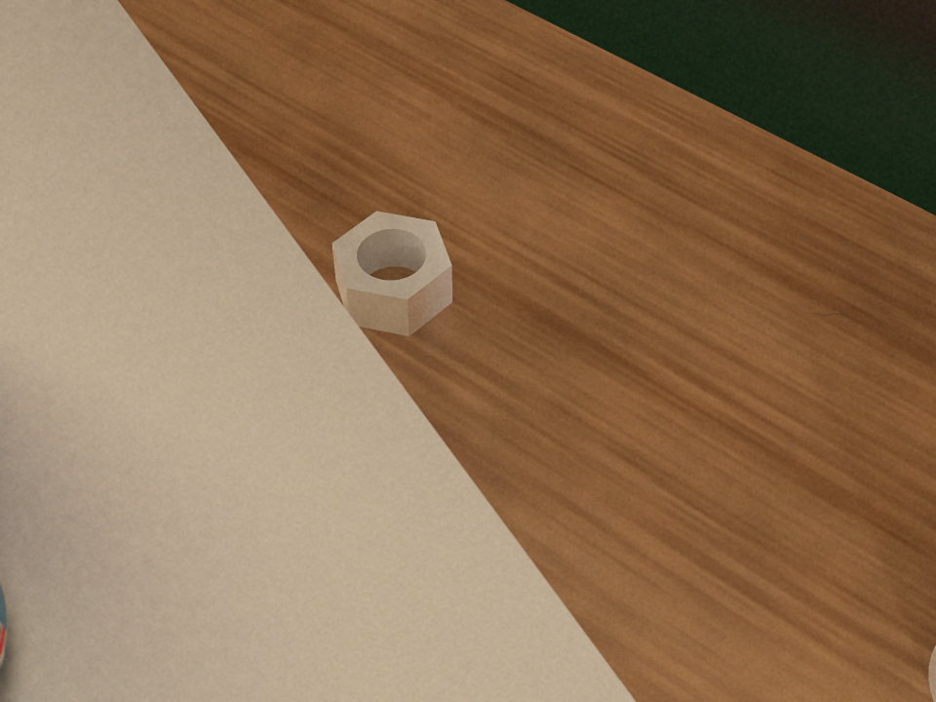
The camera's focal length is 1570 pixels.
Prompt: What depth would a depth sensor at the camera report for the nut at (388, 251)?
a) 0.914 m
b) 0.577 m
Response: b)

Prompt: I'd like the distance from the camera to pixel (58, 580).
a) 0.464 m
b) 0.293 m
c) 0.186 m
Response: b)

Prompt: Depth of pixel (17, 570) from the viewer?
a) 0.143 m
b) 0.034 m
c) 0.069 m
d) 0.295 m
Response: d)

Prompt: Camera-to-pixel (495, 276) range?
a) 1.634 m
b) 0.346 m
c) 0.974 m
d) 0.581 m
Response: d)

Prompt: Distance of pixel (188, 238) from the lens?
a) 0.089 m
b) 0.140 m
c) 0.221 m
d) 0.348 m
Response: d)

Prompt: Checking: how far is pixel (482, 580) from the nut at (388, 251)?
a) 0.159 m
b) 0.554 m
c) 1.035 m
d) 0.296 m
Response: d)

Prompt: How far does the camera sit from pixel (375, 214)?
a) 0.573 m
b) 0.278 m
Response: a)

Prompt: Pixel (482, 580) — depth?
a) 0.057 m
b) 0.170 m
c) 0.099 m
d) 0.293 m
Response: d)

